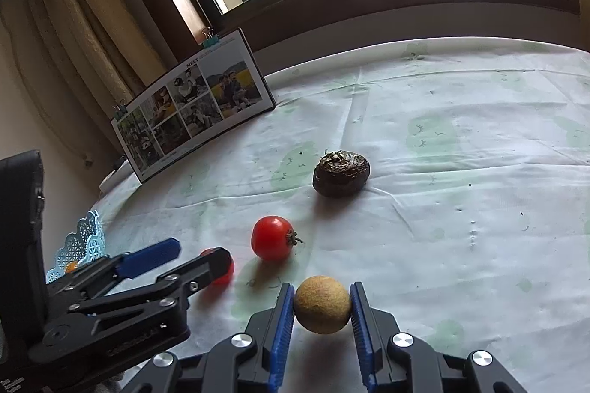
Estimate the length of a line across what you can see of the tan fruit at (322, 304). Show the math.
Real span: about 2.7 cm
Edges: (322, 275), (322, 334)
Span in pixels = 334 - 275 = 59 px
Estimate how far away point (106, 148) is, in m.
0.750
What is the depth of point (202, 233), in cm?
22.3
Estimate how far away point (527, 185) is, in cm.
13.2
